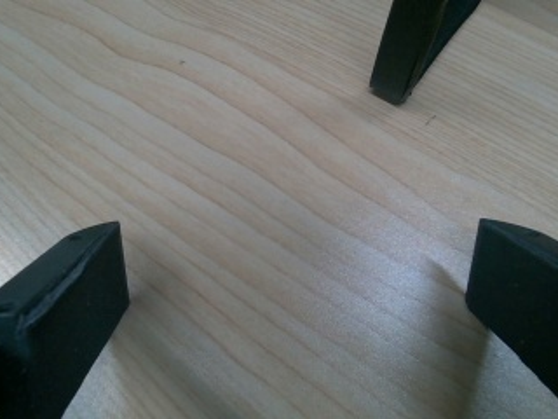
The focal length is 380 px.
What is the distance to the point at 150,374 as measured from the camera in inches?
4.46

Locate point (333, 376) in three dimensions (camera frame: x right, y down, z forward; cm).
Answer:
(1.7, 5.1, 11.6)

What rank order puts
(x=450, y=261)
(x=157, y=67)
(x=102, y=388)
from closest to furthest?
(x=102, y=388)
(x=450, y=261)
(x=157, y=67)

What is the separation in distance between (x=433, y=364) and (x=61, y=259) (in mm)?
108

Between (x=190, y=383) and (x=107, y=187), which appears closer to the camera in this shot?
(x=190, y=383)

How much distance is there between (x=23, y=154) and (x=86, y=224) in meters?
0.047

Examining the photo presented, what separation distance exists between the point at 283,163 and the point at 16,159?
11.0 centimetres

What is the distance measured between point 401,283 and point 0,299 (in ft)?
0.370

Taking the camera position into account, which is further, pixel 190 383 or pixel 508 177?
pixel 508 177

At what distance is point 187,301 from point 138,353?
2.2 cm

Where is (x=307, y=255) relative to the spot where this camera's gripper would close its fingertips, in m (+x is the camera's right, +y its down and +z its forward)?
(0.006, 0.010, 0.021)

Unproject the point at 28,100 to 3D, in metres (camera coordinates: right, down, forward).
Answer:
(-0.114, -0.050, 0.166)

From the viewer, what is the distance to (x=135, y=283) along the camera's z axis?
127mm

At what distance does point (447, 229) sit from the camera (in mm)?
141

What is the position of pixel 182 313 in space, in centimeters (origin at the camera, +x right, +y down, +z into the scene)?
(-3.2, 3.4, 12.3)

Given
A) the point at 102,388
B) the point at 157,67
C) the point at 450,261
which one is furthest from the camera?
the point at 157,67

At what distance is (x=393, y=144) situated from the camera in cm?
15.8

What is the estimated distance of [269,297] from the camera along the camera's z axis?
0.127 meters

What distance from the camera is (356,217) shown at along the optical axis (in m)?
0.142

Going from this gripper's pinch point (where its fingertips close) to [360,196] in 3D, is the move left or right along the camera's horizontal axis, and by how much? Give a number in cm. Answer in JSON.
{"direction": "right", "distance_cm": 2.7}

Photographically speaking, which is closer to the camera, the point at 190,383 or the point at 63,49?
the point at 190,383

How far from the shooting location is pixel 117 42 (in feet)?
0.609

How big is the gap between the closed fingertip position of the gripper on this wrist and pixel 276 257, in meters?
0.023

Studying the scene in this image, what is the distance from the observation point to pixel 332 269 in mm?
132

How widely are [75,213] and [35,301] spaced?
8.8 cm

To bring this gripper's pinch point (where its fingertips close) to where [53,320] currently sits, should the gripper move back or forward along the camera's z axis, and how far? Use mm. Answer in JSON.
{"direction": "back", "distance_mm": 50}

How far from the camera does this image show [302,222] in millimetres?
140
